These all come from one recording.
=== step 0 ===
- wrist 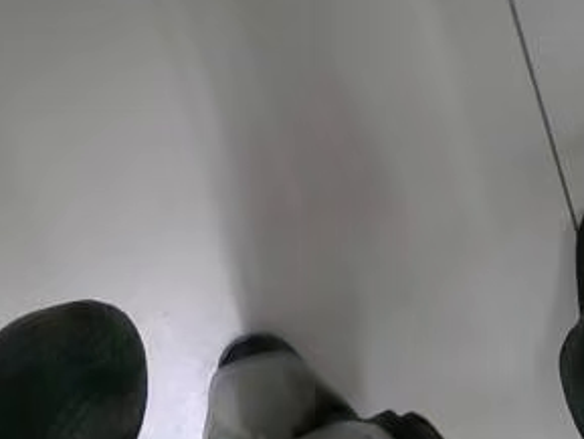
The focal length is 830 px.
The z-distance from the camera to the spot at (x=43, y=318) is four inches.
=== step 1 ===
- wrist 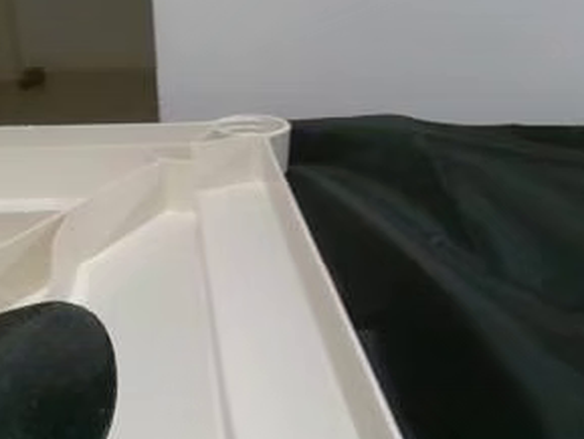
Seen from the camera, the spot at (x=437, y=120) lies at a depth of twenty-eight inches.
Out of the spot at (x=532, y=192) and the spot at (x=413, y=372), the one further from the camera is the spot at (x=532, y=192).
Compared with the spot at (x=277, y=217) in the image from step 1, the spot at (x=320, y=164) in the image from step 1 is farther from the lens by five inches.
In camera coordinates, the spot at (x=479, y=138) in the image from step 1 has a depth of twenty-six inches.
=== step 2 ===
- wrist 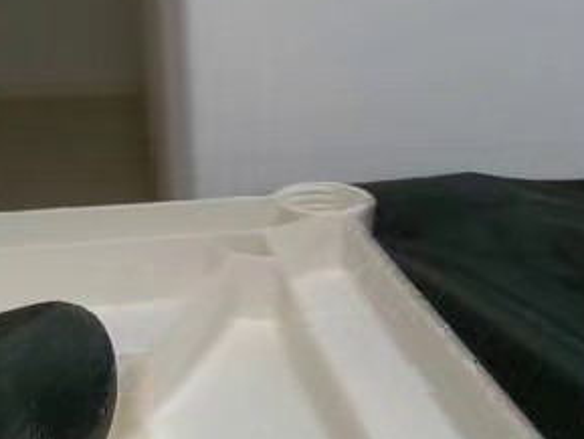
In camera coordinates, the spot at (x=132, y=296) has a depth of sixteen inches.
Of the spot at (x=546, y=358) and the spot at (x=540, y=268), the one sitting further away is the spot at (x=540, y=268).
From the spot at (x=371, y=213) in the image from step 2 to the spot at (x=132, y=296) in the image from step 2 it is six inches.
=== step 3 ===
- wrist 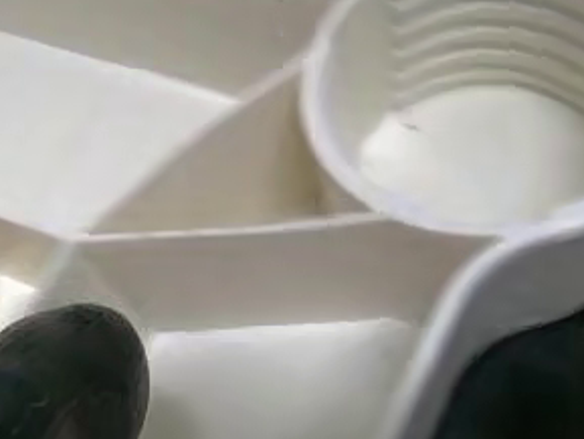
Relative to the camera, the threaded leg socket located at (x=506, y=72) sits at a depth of six inches.
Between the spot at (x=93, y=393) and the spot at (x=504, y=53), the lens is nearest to the spot at (x=93, y=393).
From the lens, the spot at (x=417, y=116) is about six inches away.
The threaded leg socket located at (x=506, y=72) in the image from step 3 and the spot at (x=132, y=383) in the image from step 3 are three inches apart.
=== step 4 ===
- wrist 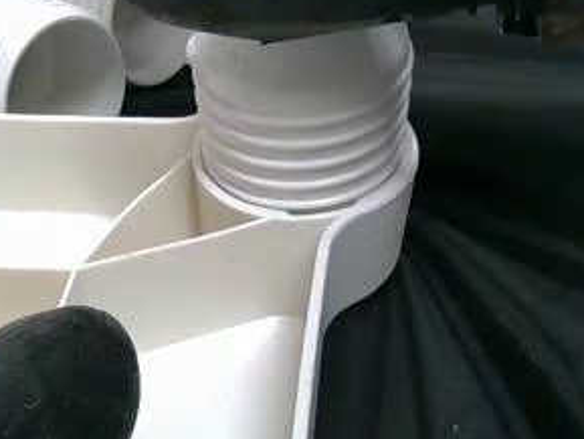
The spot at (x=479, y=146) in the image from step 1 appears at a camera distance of twenty-five inches.
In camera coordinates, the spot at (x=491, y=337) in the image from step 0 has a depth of twenty-five inches.
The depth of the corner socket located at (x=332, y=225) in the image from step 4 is seven inches.
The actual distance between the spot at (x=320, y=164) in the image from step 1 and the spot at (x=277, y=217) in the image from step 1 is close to six inches.
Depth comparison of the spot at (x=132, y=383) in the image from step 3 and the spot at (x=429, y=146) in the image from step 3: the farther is the spot at (x=429, y=146) in the image from step 3.
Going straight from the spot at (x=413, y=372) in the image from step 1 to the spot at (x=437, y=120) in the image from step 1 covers sixteen inches.
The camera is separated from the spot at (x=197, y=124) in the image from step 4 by eight inches.
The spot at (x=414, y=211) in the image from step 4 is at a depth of nine inches.
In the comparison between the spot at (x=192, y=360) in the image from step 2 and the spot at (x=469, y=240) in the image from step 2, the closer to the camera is the spot at (x=192, y=360) in the image from step 2.
